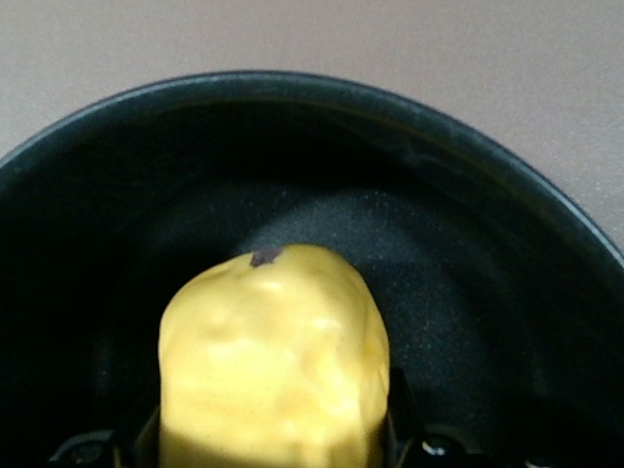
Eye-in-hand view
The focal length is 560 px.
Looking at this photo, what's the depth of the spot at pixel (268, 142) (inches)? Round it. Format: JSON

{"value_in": 6}

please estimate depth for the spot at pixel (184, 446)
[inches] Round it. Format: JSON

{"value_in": 5}

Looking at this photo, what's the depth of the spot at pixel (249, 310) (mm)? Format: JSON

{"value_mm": 131}

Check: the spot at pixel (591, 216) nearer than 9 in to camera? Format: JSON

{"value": true}

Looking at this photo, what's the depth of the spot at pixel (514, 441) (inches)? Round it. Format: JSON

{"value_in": 7}

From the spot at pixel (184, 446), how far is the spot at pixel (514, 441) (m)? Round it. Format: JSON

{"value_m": 0.10}

